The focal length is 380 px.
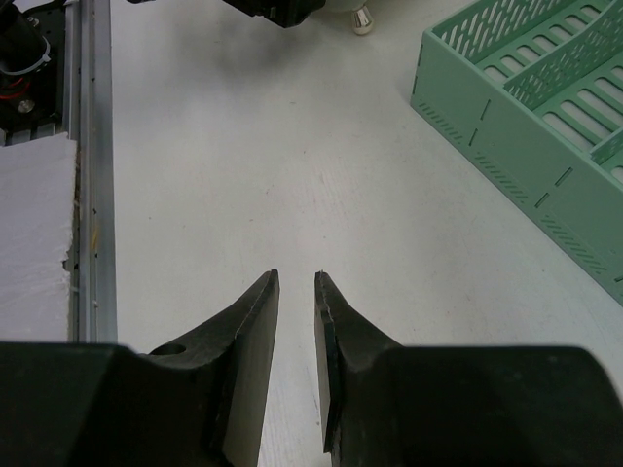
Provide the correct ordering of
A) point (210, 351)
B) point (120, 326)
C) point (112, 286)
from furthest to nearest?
point (112, 286)
point (120, 326)
point (210, 351)

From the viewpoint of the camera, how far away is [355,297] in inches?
12.68

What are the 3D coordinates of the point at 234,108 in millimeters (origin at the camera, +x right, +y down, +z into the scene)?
(-85, -144, 418)

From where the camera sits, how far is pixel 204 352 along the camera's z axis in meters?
0.073

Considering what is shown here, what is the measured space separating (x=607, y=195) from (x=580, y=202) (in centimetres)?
2.3

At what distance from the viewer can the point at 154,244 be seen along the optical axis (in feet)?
1.184

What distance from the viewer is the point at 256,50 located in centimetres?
45.2

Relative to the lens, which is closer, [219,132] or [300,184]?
[300,184]

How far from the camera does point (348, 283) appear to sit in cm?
32.7

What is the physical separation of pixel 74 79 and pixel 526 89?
0.505 m

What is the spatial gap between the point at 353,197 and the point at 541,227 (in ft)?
0.543

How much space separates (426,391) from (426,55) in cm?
35.8

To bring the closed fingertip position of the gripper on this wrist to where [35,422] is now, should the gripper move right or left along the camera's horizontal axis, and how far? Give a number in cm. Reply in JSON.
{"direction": "left", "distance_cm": 1.6}

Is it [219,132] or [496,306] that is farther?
[219,132]

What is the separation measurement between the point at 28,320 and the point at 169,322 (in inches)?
5.20

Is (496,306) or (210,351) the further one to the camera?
(496,306)

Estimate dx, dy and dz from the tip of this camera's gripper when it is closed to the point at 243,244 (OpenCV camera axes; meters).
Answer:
(-0.056, -0.012, 0.202)

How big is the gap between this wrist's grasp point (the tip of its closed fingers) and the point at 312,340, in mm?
175

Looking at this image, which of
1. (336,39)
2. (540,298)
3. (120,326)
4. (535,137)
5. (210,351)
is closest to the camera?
(210,351)

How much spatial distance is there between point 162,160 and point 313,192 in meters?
0.167

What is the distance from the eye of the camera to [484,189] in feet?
1.151

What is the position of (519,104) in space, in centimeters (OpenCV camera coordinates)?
(15.3, -9.9, 27.8)

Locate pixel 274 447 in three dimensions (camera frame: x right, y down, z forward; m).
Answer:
(-0.027, 0.154, 0.281)

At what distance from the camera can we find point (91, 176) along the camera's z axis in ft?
1.369

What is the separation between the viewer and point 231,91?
0.428 m

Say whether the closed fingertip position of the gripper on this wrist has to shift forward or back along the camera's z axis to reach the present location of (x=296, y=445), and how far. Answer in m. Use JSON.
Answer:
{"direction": "forward", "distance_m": 0.132}

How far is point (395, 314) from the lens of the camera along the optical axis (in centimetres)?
31.3
